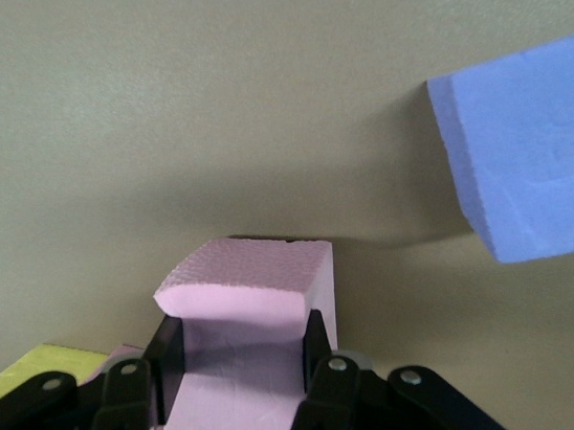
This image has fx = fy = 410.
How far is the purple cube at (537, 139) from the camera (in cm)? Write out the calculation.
Physical span: about 5.8 cm
Edges: (513, 53), (569, 253)
Apparent span = sqrt((569 - 513)^2 + (253 - 53)^2) = 208 px
Distance = focal length * physical span / apparent span = 410 * 5.8 / 208 = 11.4 cm
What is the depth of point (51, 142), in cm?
22.6
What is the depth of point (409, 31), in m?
0.167
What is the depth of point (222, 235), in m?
0.209
